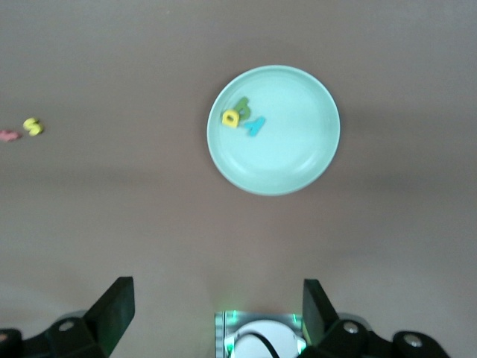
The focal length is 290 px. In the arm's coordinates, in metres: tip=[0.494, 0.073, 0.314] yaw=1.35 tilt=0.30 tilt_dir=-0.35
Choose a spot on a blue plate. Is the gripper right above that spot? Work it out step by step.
Blue plate: pixel (279, 149)
Going straight down, the gripper lands at: (239, 136)
Gap right in the image ≈ 0.064 m
Gap up in the image ≈ -0.023 m
Image right, in the arm's axes = (cos(yaw), sin(yaw)) = (cos(1.35), sin(1.35)) = (0.219, 0.976)
Image up, in the arm's axes = (-sin(yaw), cos(yaw)) = (-0.976, 0.219)
Move = gap right × image right + gap up × image up = 0.064 × (0.219, 0.976) + (-0.023) × (-0.976, 0.219) = (0.036, 0.057) m
Target = tip + move = (0.494, 0.073) + (0.036, 0.057) = (0.530, 0.130) m
Distance to move = √(0.036² + 0.057²) = 0.067 m
Lined up (within 0.02 m)? 0.067 ≥ 0.02, so no
